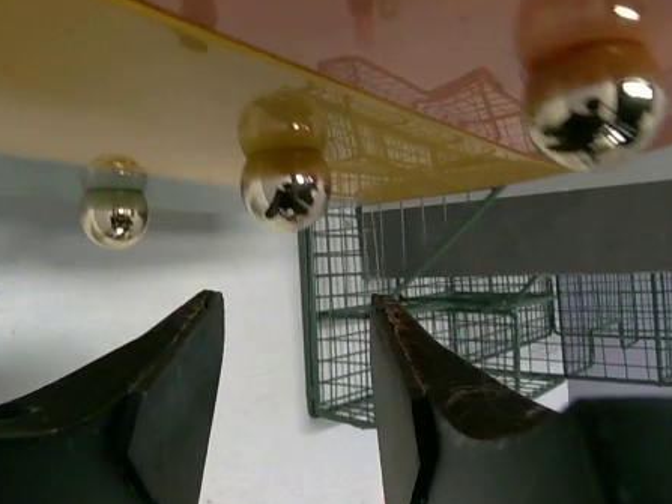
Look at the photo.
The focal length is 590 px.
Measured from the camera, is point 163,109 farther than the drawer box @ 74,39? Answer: yes
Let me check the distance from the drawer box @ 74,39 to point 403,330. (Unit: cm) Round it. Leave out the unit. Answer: 7
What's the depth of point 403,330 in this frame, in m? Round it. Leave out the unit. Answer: 0.11
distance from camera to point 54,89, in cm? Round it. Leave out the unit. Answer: 10
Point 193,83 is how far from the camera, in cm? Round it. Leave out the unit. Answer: 10
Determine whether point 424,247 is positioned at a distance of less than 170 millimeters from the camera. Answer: no
